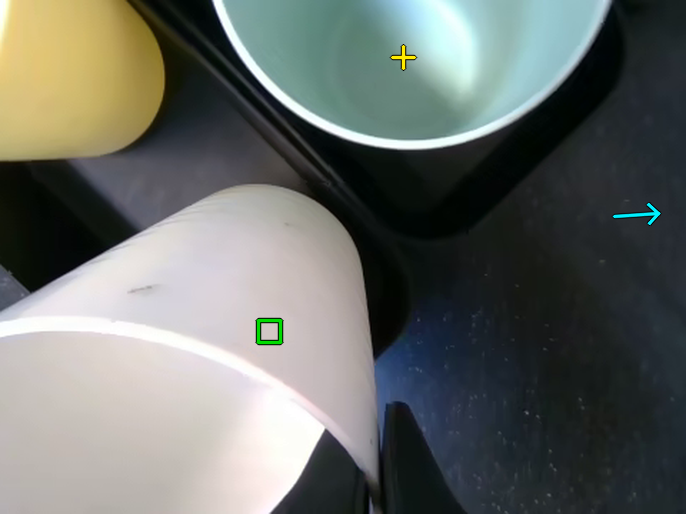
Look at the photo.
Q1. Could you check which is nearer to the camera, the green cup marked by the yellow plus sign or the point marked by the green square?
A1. point marked by the green square

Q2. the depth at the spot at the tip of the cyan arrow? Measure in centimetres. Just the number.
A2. 15.9

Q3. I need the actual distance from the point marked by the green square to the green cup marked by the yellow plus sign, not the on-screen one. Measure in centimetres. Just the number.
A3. 12.4

